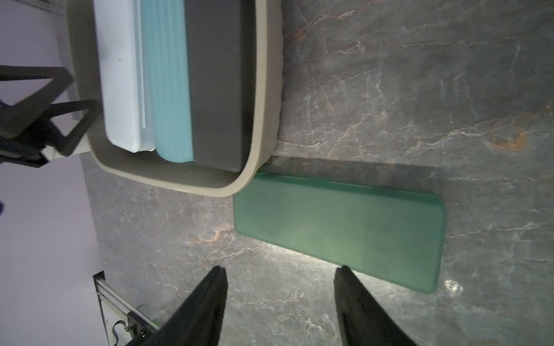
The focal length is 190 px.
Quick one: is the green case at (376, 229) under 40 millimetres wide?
no
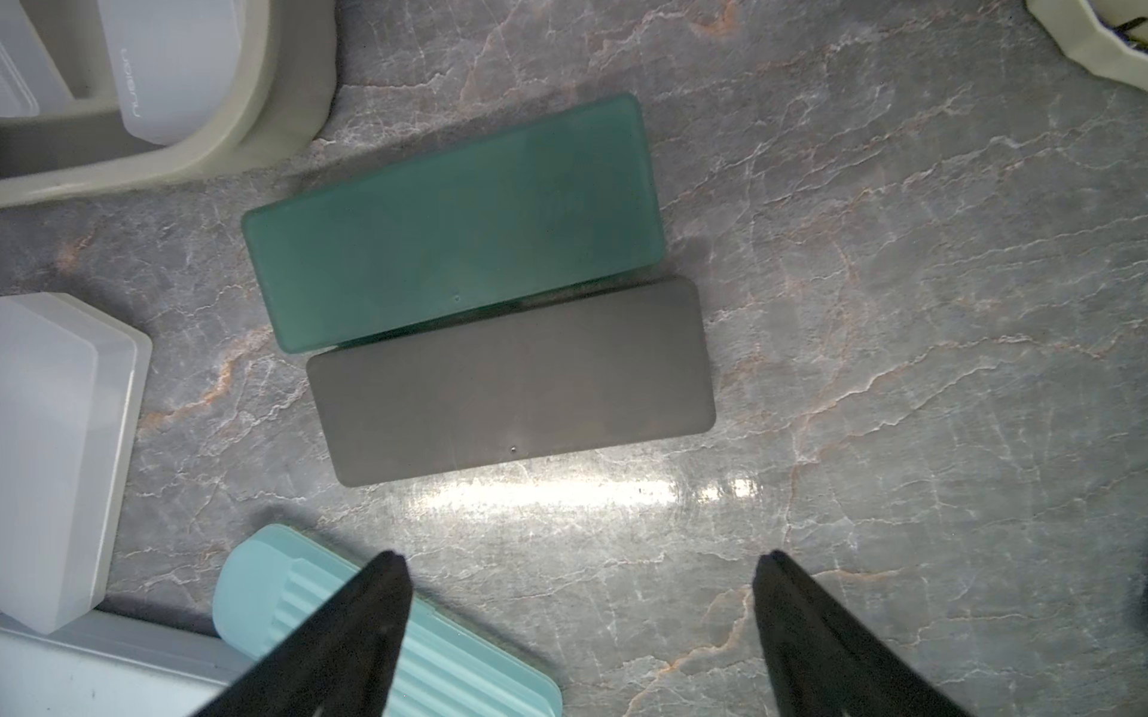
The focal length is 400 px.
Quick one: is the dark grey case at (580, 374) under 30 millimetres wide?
no
